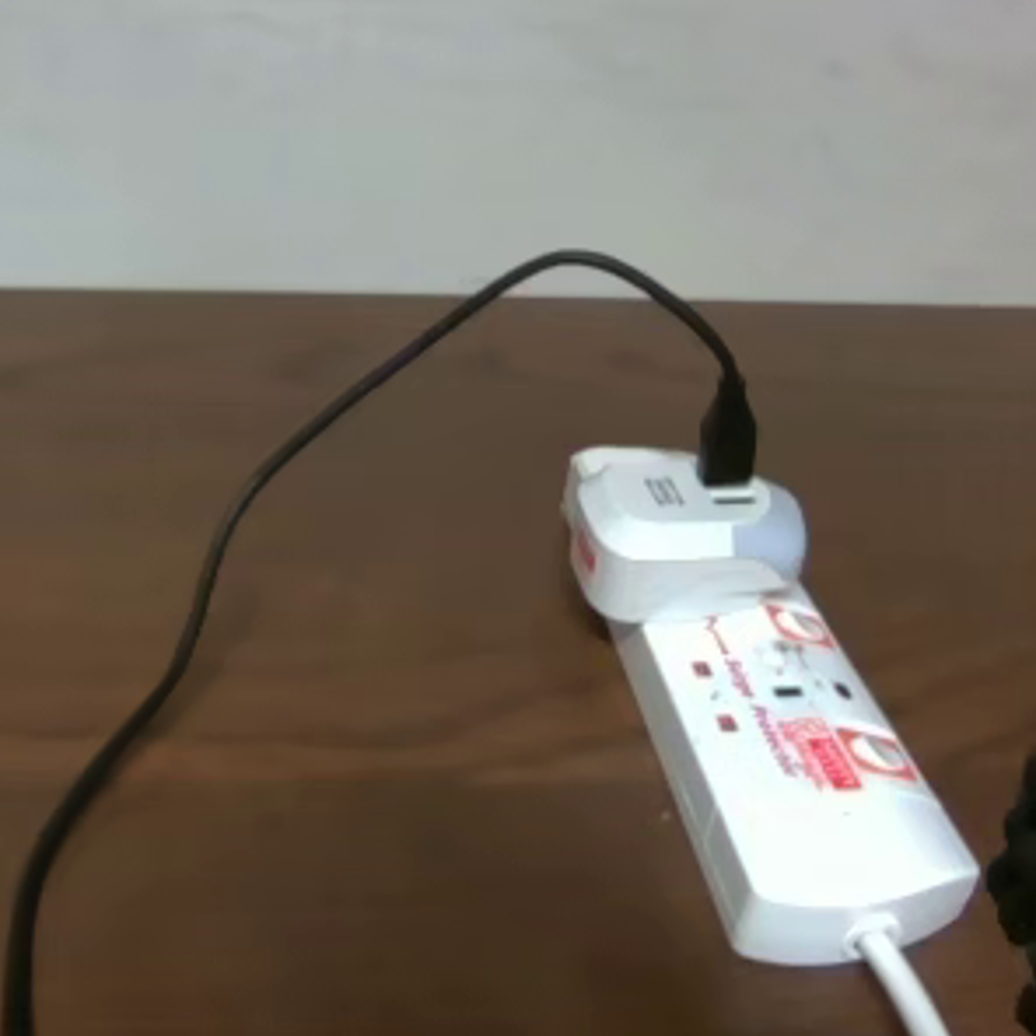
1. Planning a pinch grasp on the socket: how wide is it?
approximately 0.063 meters
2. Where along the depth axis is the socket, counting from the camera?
approximately 0.302 meters
